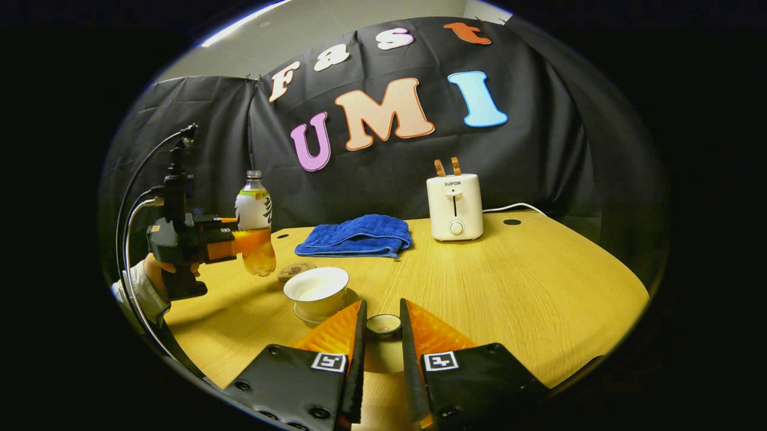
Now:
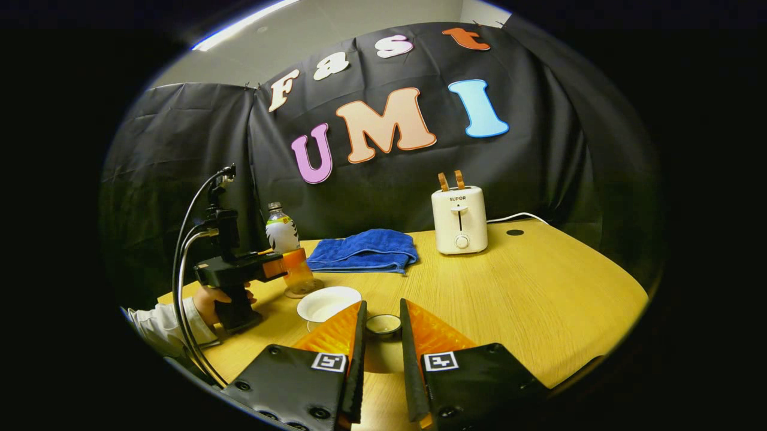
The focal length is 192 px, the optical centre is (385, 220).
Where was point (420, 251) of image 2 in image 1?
[415, 237]
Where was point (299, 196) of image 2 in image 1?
[298, 183]
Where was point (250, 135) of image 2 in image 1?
[250, 125]
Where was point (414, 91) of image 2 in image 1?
[414, 81]
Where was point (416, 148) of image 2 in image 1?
[414, 136]
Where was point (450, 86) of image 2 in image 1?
[450, 77]
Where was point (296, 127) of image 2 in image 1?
[296, 116]
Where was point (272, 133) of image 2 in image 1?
[272, 122]
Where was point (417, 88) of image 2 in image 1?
[417, 78]
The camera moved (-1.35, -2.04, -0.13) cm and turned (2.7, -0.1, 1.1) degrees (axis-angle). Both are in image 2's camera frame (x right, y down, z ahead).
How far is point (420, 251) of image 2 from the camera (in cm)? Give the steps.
Same point in image 1: (415, 237)
Lens distortion: small
With the camera's turn undone = (415, 237) rotated by (-2.7, 0.1, -1.1) degrees = (416, 246)
Disparity in y = 246 - 251 = -5 px, too small to triangulate
Estimated depth ≈ 50.9 cm
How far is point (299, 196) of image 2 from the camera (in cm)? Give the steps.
Same point in image 1: (298, 183)
Lens distortion: too large to triangulate
Estimated depth ≈ 91.1 cm
